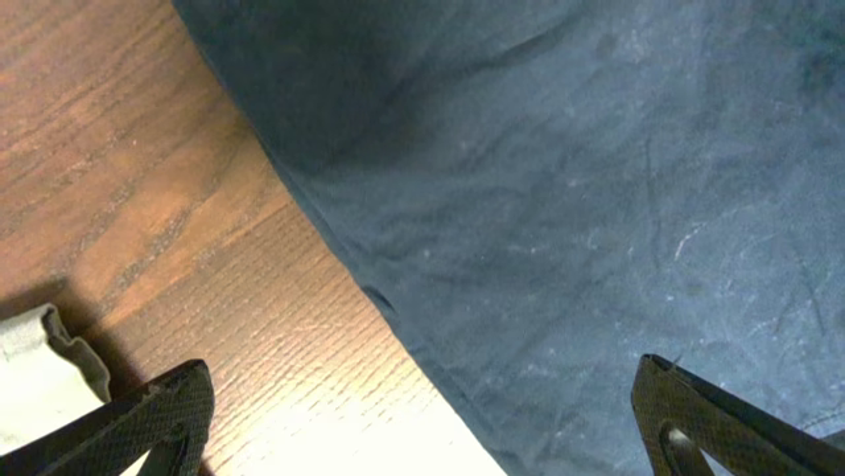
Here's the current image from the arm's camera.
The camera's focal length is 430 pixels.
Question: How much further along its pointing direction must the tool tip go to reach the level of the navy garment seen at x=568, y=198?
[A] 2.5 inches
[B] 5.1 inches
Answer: B

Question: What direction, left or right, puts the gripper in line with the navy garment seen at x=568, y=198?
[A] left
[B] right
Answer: B

